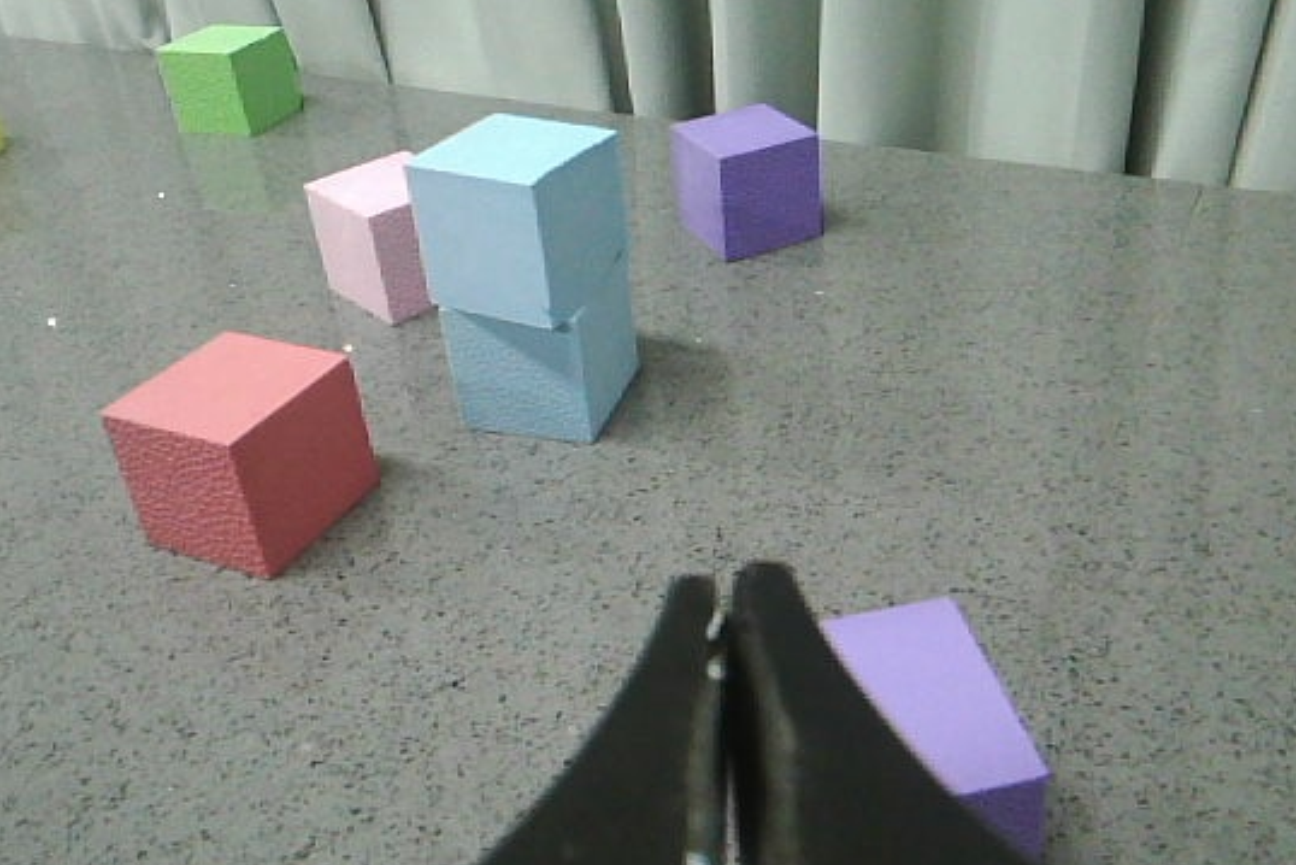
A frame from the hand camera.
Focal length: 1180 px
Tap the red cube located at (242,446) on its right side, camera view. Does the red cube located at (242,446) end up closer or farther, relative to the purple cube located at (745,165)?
Farther

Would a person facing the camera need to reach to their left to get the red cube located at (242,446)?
No

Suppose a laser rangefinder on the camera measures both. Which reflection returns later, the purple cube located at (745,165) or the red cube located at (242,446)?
The purple cube

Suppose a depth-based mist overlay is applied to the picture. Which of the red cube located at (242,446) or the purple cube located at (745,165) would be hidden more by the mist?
The purple cube

